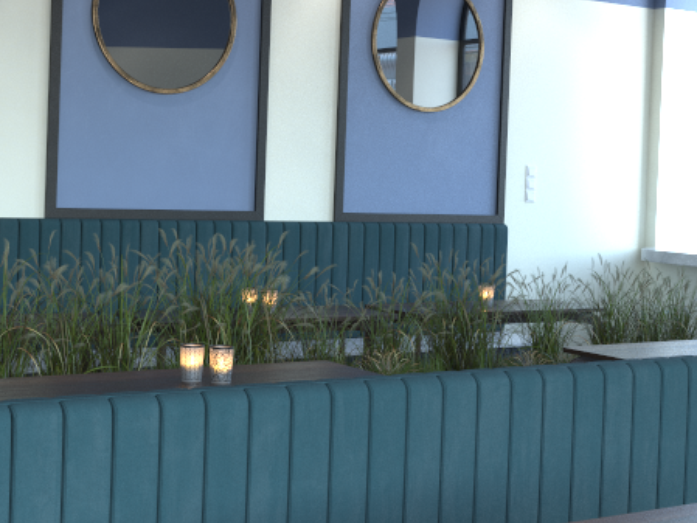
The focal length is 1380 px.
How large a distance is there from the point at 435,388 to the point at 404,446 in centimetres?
16

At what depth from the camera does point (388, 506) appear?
3403 millimetres

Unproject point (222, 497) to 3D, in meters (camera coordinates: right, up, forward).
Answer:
(-0.28, -0.53, 3.15)

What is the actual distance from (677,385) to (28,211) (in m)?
4.30

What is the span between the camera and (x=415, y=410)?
3425mm

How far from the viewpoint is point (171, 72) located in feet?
25.0

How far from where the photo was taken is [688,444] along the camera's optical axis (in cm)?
396

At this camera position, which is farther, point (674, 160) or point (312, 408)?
point (674, 160)

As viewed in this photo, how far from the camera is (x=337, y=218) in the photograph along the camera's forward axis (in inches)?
325

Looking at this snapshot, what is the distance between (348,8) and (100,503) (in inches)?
221

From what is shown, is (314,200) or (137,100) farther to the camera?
(314,200)

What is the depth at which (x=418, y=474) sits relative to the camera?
11.3 ft

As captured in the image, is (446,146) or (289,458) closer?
(289,458)

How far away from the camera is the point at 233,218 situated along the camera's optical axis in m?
7.89

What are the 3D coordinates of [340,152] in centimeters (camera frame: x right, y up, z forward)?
(-4, 65, 823)

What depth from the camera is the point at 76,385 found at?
14.4 feet

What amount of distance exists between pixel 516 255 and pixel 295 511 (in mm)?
5952

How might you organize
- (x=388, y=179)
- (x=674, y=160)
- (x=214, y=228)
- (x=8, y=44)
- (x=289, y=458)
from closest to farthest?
(x=289, y=458), (x=8, y=44), (x=214, y=228), (x=388, y=179), (x=674, y=160)

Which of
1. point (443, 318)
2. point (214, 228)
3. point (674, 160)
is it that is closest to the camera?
point (443, 318)

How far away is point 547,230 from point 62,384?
5309 millimetres

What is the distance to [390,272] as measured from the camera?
8426 millimetres

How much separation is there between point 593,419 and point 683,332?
3.49 m

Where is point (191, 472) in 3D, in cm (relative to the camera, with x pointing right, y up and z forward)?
(-35, -47, 311)
